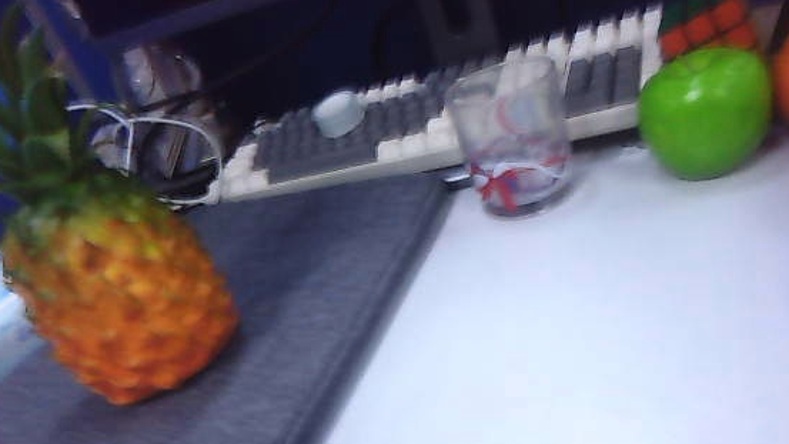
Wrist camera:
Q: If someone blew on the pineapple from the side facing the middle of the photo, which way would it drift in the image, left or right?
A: Left
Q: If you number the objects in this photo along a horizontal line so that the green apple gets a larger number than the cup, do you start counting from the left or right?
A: Left
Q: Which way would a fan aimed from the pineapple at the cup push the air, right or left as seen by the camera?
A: Right
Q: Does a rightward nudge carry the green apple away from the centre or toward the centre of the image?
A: Away from the centre
